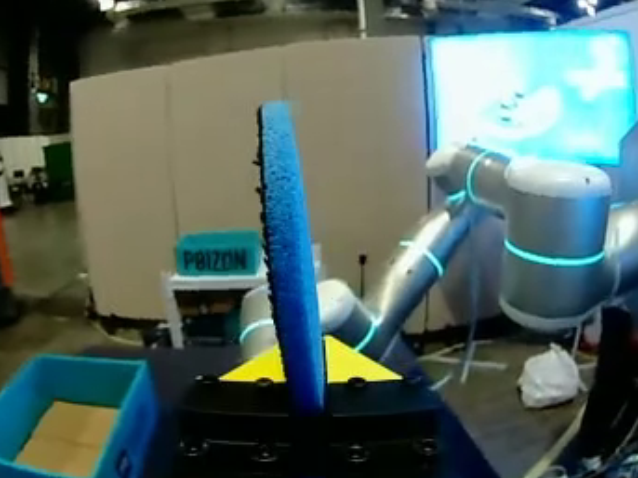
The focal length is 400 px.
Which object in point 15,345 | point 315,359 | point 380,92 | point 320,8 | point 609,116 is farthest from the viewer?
point 320,8

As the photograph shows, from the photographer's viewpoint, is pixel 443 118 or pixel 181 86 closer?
pixel 443 118

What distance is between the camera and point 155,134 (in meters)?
2.30

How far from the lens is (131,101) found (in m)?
2.24

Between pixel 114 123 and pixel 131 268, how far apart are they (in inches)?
40.02

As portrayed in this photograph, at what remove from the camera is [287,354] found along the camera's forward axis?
0.264ft

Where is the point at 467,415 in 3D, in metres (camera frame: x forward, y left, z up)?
(1.718, -0.727, -0.895)

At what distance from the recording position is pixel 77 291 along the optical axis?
336.6cm

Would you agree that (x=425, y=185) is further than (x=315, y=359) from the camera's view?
Yes

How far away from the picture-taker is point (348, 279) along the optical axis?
237.7cm

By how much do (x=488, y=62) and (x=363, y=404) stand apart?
1.97 meters

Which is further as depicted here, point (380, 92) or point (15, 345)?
point (15, 345)

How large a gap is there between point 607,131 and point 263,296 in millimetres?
1736

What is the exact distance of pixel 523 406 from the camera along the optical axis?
5.588ft

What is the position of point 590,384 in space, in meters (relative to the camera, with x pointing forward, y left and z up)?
(1.717, -1.503, -0.869)

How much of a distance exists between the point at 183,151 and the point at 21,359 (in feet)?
6.24

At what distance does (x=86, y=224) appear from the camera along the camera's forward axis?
2.50 m

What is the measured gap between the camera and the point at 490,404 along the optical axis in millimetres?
1771

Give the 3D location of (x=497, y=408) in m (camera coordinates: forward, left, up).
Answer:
(1.739, -0.901, -0.892)

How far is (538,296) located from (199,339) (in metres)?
1.83

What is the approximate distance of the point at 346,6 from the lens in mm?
6058

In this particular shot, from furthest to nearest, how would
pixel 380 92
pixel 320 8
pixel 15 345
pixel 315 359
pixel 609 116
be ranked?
pixel 320 8, pixel 15 345, pixel 380 92, pixel 609 116, pixel 315 359

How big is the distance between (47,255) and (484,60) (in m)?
5.29
